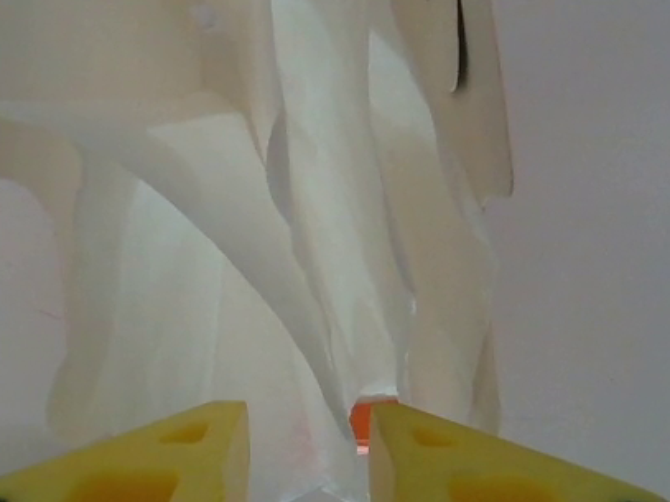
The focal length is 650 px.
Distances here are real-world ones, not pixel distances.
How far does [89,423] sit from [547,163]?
0.156 metres

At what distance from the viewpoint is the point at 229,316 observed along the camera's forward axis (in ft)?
0.620

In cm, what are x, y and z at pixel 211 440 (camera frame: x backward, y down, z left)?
(-7.9, 2.3, 1.5)

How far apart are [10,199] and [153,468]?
5.30 inches

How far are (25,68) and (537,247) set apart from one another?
16.0 cm

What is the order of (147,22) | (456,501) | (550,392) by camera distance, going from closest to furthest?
(456,501), (147,22), (550,392)

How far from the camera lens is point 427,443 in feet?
0.266

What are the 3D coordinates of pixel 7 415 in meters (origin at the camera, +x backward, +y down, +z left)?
(-0.183, 0.047, 0.094)

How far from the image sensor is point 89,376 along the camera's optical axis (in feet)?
0.607

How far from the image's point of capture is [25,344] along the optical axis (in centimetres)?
18.2

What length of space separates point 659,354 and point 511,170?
7.4 centimetres

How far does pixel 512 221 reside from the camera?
19.9 cm

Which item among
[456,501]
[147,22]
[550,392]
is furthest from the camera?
[550,392]

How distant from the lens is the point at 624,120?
201 millimetres

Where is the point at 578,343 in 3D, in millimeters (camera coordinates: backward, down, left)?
(-204, 28, -74)

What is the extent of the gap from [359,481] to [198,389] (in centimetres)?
5.5

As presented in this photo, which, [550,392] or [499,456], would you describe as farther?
[550,392]

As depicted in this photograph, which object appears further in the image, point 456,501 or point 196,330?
point 196,330

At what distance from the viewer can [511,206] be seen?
0.198 m

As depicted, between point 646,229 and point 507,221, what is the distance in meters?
0.044

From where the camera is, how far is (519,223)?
0.199 meters

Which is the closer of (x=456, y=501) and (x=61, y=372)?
(x=456, y=501)

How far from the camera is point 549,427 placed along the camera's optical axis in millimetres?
204
